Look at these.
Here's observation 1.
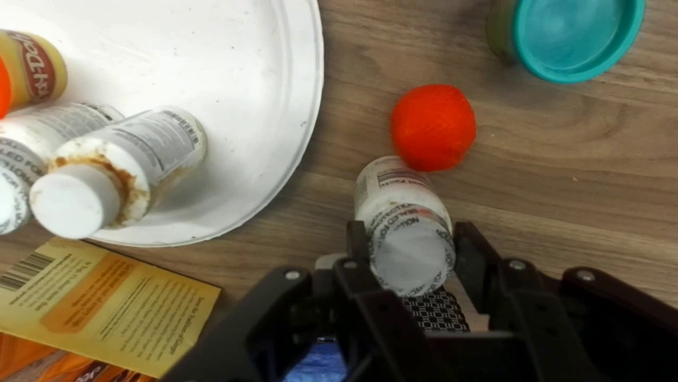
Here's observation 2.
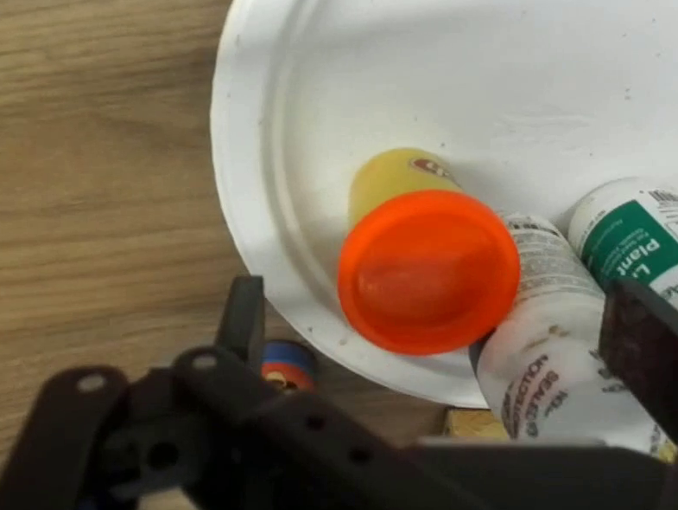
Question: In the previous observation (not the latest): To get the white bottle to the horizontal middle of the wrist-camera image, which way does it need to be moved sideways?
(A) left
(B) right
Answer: B

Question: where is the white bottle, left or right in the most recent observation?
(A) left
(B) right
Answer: B

